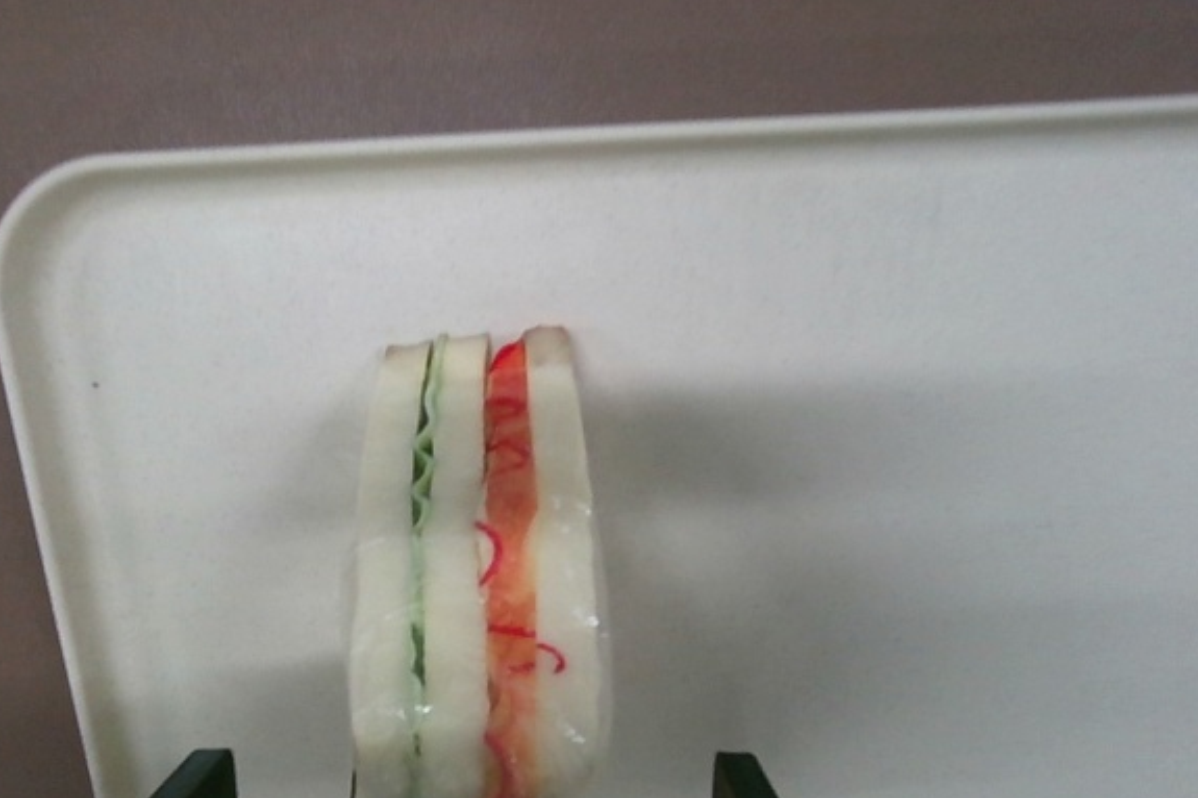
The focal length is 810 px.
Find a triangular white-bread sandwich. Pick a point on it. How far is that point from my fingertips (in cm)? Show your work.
Where the fingertips would meet: pixel (481, 763), depth ≈ 16.3 cm
Triangular white-bread sandwich: pixel (478, 680), depth ≈ 14.7 cm
Ahead = object depth - fingertip depth = 14.7 - 16.3 = -1.6 cm
Right of the fingertips ≈ 0.1 cm
Down from the fingertips ≈ -2.0 cm
Total distance = sqrt(ahead^2 + right^2 + down^2) = sqrt((-1.6)^2 + 0.1^2 + (-2.0)^2) = 2.6 cm
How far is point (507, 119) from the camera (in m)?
0.195
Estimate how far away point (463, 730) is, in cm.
14.1
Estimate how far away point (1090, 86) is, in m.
0.196
